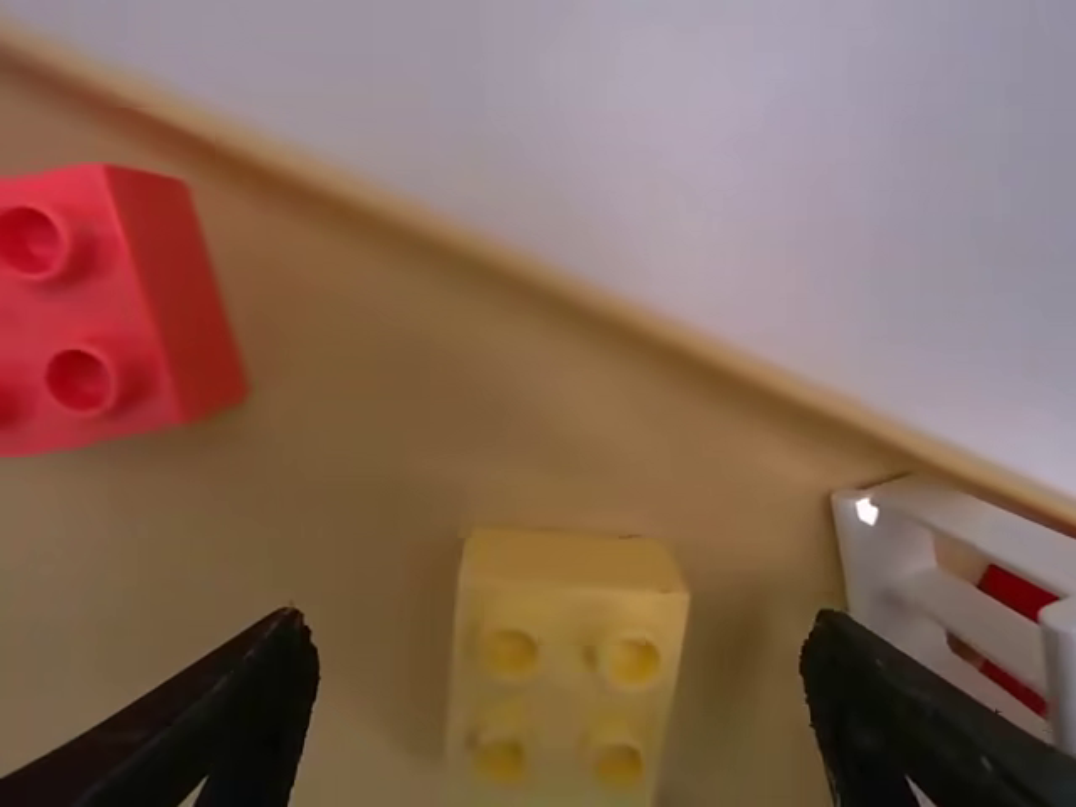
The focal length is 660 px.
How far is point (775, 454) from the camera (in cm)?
10.7
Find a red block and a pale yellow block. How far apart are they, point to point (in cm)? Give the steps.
Red block: pixel (118, 345), depth ≈ 8.1 cm
Pale yellow block: pixel (569, 621), depth ≈ 9.2 cm
Difference across the image ≈ 6.8 cm
Depth difference = 9.2 − 8.1 = 1.1 cm
Straight-line distance = √(difference across the image² + depth difference²) = √(6.8² + 1.1²) = 6.9 cm
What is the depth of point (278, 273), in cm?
9.8
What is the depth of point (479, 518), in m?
0.108
